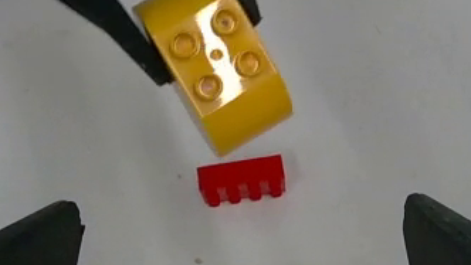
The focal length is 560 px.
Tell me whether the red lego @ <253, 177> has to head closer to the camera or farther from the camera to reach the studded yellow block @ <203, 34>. closer
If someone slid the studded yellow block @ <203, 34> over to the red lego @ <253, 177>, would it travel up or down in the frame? down
